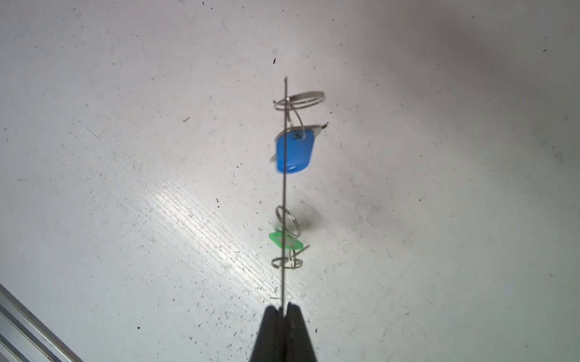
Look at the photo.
If I drew a straight line from the tabletop at (68, 97) to the green-tagged key at (289, 240), how long would it be in centimeters?
=> 27.2 cm
depth of the tabletop at (68, 97)
I need it in centimeters.
=> 27.3 cm
Can you tell if the green-tagged key at (289, 240) is closer to the camera than point (0, 361)?
=> Yes
What's the length of the vector from point (232, 27) to point (0, 361) in centimeters?
=> 45.2 cm
Point (178, 320) — depth in centimeters?
=> 29.1 cm
In the actual world, point (178, 320) is how far from point (24, 3) in centimeters?
=> 35.4 cm
